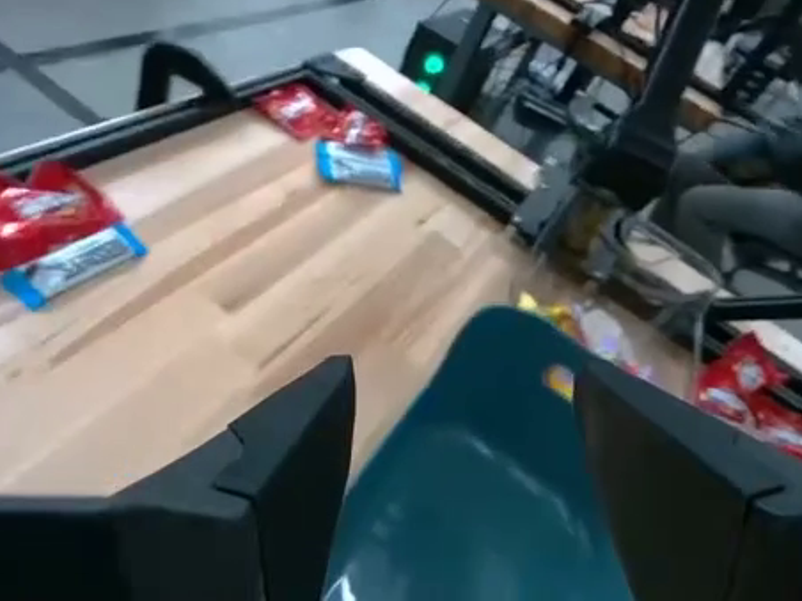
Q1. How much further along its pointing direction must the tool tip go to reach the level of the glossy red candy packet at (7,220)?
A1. 280 mm forward.

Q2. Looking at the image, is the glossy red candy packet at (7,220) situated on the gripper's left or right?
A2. Left, judging by the image.

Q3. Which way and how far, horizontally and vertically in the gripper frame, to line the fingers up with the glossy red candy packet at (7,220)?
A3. It's 289 mm left and 34 mm down in the gripper's frame.

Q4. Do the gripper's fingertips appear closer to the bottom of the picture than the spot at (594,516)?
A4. No.

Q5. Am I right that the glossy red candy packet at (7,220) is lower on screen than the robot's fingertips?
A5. No.

